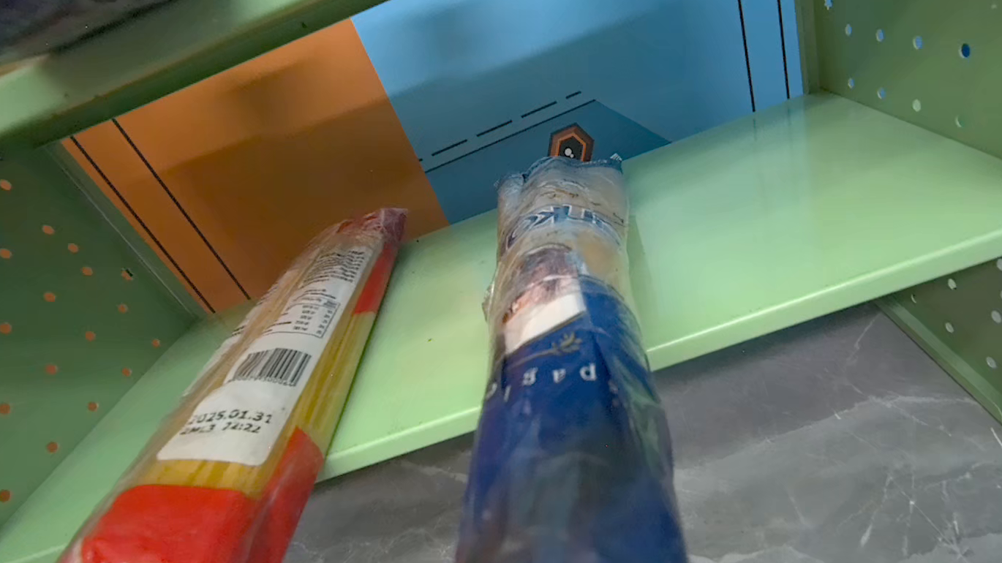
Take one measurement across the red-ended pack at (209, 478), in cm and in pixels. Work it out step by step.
Actual span ≈ 5.8 cm
Edge pixels: (156, 438), (290, 539)
Span in the image = √((290 - 156)² + (539 - 438)²) = 168 px
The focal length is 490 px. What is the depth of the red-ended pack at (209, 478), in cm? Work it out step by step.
Distance = focal length · actual span / span in the image = 490 · 5.8 / 168 = 16.9 cm
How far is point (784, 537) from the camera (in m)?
0.24
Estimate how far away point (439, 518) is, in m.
0.32
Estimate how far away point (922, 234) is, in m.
0.19
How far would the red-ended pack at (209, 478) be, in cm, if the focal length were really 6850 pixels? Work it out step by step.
Distance = focal length · actual span / span in the image = 6850 · 5.8 / 168 = 236.5 cm
